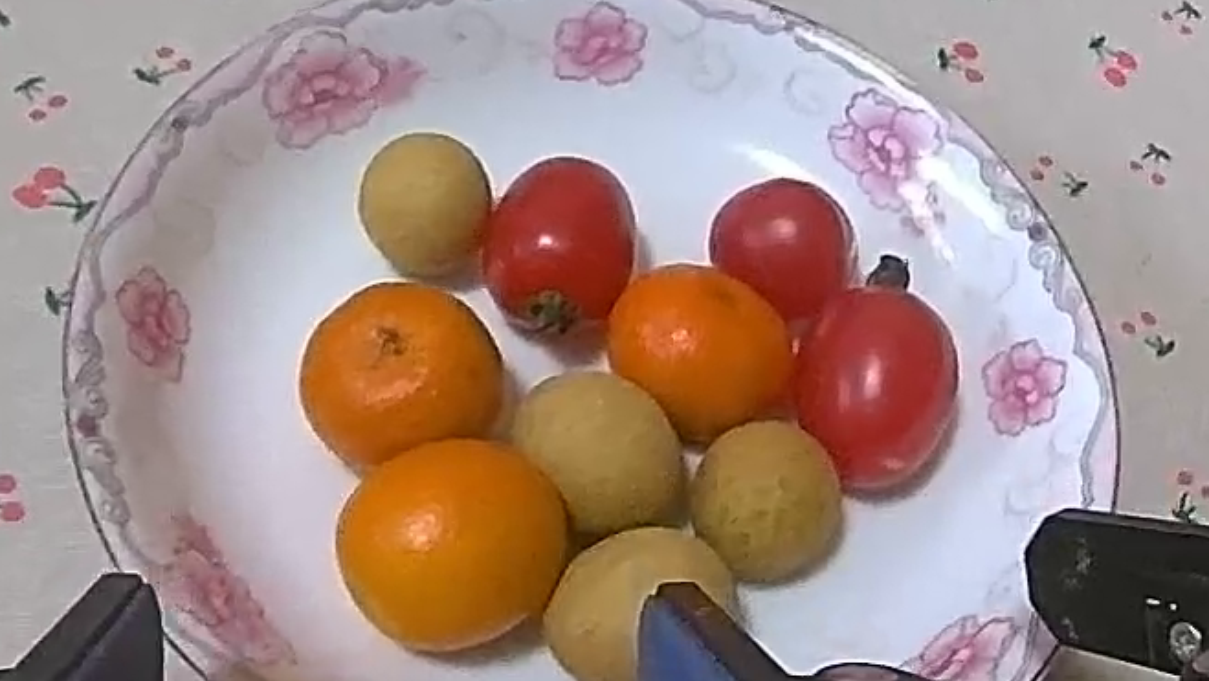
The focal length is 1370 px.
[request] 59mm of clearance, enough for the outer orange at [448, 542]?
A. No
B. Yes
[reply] B
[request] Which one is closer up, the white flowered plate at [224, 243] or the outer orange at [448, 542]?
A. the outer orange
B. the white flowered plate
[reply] A
